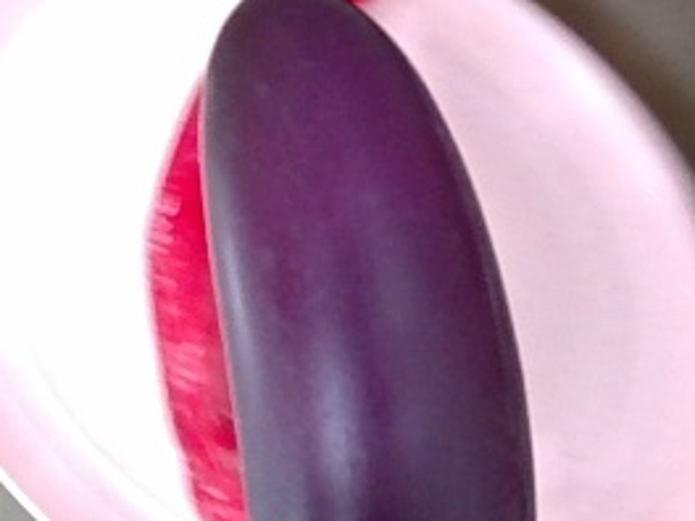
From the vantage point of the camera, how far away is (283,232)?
0.123m

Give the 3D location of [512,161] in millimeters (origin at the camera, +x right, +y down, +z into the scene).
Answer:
(33, -20, 203)

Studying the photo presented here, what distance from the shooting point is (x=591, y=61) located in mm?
180

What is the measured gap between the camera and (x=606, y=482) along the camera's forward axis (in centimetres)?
23.4

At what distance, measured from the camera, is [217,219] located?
5.13 inches

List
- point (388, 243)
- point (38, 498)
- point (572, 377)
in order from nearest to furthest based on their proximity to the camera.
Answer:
point (388, 243)
point (572, 377)
point (38, 498)

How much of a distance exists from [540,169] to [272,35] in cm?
8.7

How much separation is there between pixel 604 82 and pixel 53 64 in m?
0.117

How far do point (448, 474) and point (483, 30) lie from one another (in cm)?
9.4

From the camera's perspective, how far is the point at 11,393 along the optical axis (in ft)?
0.900

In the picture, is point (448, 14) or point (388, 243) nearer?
point (388, 243)

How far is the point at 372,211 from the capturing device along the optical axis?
0.398 feet

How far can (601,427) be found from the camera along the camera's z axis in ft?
0.748

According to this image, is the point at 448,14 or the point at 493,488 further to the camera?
the point at 448,14

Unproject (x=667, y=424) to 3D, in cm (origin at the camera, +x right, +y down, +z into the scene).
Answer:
(7.0, 3.6, 21.7)

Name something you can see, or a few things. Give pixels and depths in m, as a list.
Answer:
- long slender glossy purple eggplant (372, 424): 0.122 m
- thin curved red chili pepper (193, 343): 0.215 m

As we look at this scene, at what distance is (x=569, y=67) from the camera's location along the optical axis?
0.182 meters

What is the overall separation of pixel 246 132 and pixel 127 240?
0.424 feet
